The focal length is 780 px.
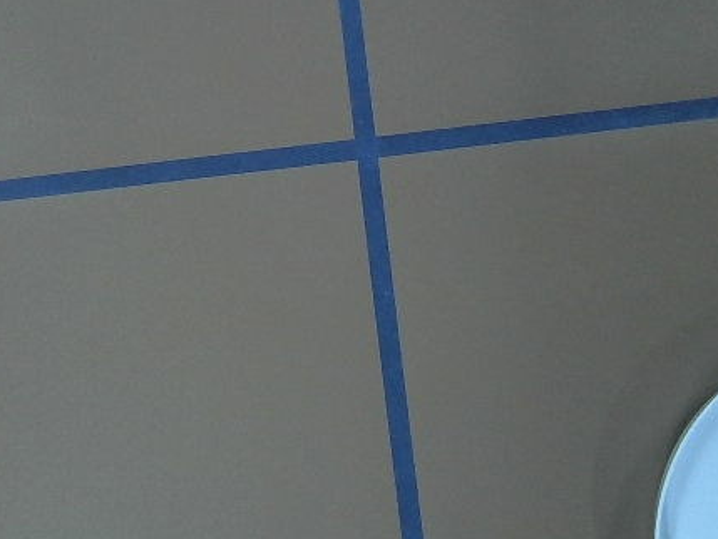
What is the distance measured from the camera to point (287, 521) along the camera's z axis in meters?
0.36

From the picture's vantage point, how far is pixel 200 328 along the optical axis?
1.181 feet

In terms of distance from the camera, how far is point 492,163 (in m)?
0.37

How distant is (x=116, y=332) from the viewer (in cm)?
35.8

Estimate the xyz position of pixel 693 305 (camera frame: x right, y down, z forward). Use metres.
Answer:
(0.154, 0.016, 0.373)

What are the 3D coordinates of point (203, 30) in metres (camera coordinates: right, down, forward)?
(-0.073, -0.112, 0.358)

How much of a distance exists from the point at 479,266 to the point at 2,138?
23.2 cm

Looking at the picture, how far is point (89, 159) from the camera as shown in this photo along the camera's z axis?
356mm

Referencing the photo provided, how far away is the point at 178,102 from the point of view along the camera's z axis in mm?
358

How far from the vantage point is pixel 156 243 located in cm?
35.8

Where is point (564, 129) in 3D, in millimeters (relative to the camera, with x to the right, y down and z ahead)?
(96, -66, 369)

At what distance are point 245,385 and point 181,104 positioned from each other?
0.444 feet

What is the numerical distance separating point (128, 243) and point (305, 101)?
0.350 ft

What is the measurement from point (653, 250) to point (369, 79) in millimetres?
154

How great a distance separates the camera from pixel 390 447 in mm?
366

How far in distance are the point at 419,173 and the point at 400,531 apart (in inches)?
6.54

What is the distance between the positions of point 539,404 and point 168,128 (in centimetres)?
21.6

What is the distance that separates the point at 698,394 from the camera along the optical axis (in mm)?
373
